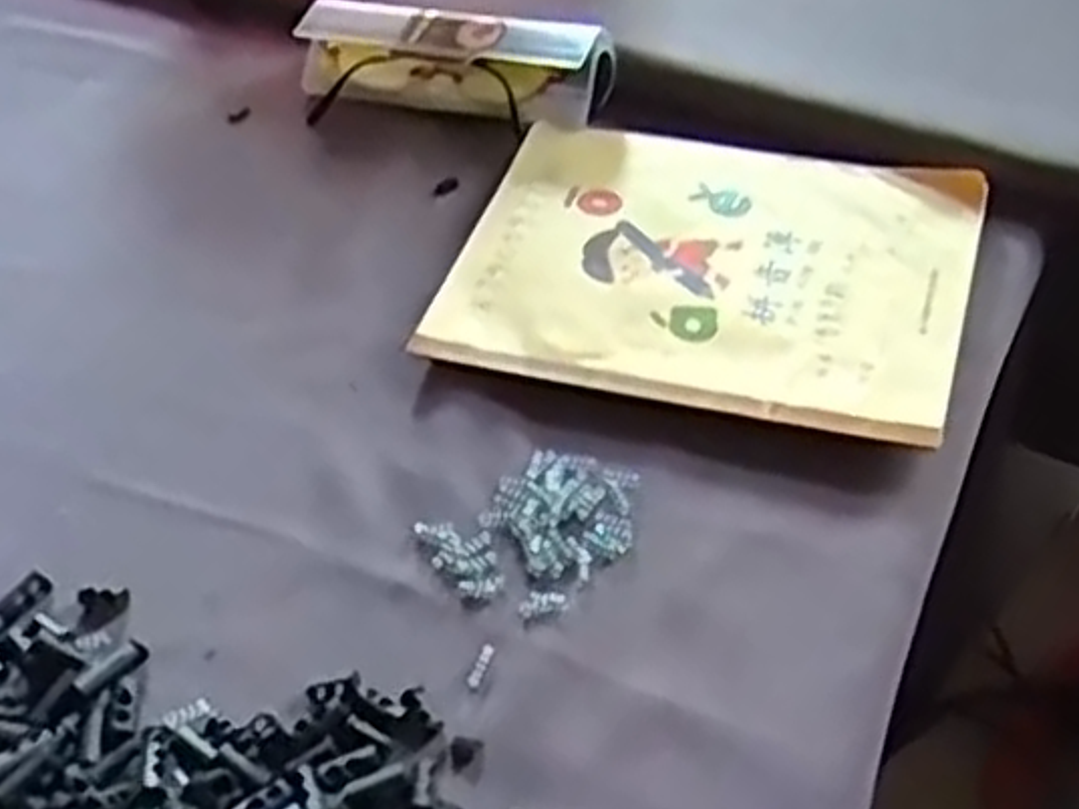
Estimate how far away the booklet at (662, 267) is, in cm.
52.0
